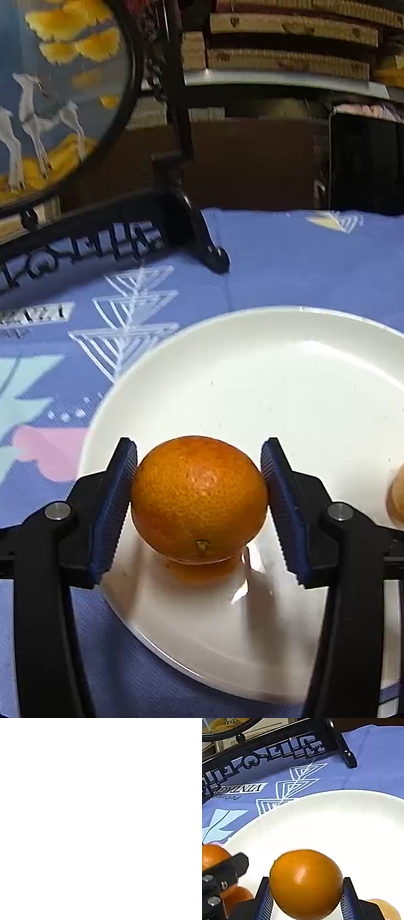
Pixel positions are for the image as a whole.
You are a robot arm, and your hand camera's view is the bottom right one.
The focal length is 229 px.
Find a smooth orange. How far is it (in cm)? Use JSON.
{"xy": [305, 884], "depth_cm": 9.7}
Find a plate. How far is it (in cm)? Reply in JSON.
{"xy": [379, 825], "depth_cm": 24.3}
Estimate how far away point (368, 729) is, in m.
0.517
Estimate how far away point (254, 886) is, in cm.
24.0
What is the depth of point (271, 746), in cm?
43.9
